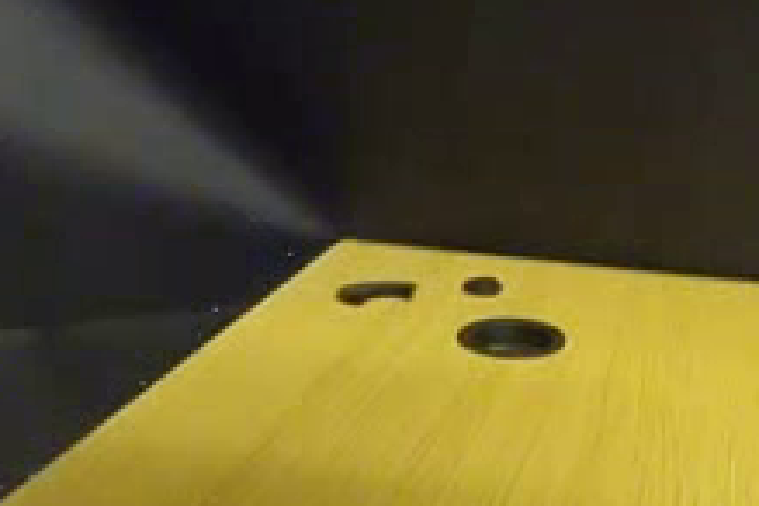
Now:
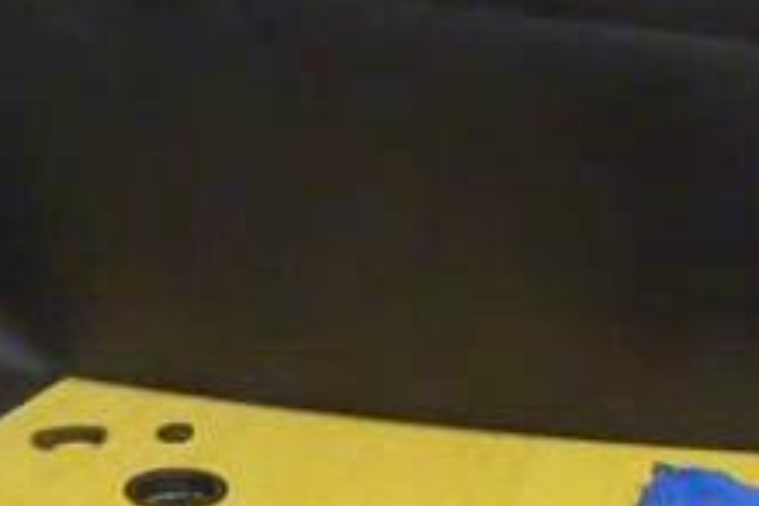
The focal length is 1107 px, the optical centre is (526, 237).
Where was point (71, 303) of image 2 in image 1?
[353, 162]
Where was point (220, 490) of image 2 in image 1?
[556, 338]
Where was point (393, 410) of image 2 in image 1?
[716, 262]
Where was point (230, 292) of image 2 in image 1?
[563, 141]
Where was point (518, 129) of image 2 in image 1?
out of view
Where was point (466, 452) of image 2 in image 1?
out of view
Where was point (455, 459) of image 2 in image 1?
out of view
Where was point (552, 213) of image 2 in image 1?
out of view
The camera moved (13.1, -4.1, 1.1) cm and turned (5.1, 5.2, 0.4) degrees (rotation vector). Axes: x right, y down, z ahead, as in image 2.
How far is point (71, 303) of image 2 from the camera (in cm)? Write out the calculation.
Same point in image 1: (353, 162)
Lens distortion: too large to triangulate
Depth by eye ~ 62.0 cm
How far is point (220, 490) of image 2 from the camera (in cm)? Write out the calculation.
Same point in image 1: (556, 338)
Lens distortion: too large to triangulate
Depth by eye ~ 55.9 cm
